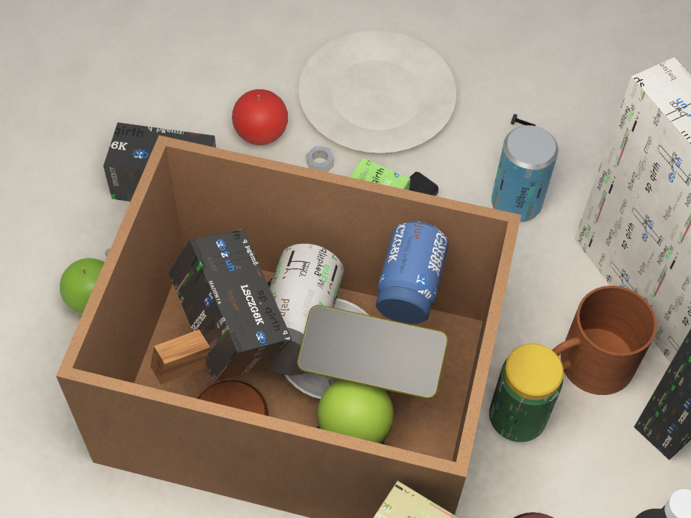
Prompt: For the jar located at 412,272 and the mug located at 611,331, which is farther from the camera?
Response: The mug.

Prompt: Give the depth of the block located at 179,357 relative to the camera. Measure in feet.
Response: Approximately 3.9 ft.

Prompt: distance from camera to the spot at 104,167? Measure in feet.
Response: Approximately 4.7 ft.

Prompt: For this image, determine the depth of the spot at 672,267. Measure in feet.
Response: Approximately 4.2 ft.

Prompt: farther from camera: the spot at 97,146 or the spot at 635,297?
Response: The spot at 97,146.

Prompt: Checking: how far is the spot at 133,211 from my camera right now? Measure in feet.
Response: Approximately 4.0 ft.

